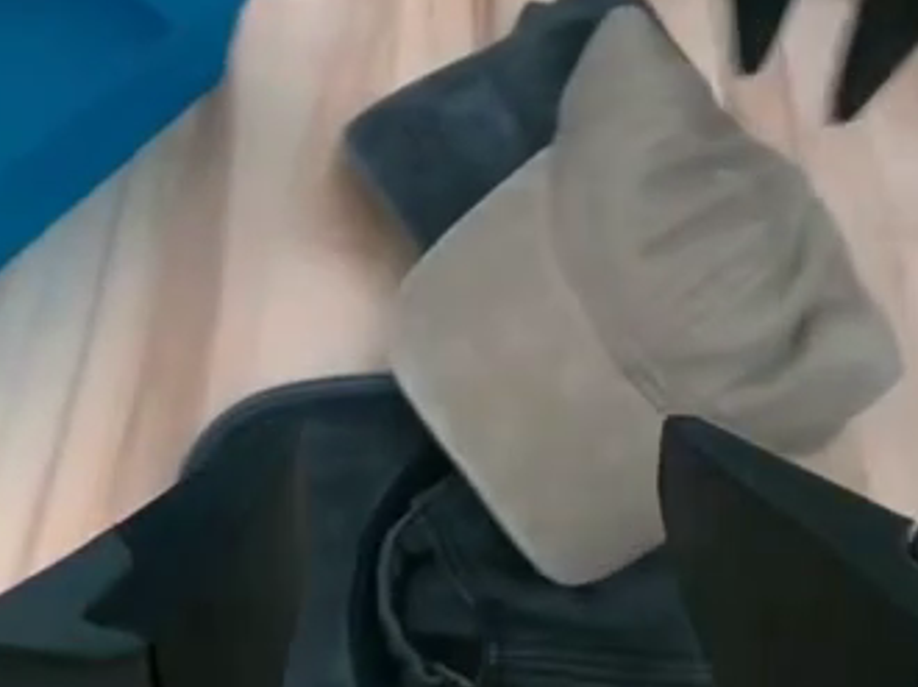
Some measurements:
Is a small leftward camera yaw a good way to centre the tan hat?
no
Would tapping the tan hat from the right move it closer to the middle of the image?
yes
